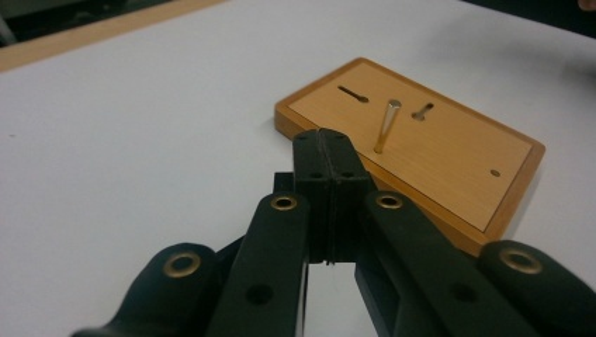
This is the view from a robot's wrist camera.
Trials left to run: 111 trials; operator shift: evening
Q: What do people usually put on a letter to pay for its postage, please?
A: A stamp
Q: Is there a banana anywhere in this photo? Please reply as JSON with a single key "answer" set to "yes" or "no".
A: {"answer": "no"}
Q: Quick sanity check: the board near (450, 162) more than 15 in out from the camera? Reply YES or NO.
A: NO
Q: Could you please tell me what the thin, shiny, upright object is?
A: A metal peg
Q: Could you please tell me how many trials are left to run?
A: There are 111 trials left to run.
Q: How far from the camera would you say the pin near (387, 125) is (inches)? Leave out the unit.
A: 7.8
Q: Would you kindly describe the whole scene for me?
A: A black robotic gripper with closed jaws reaches in from the bottom of the view over a white surface. Beyond it lies a light brown wooden board with a few holes and slots, and a thin metal peg stands upright on it.
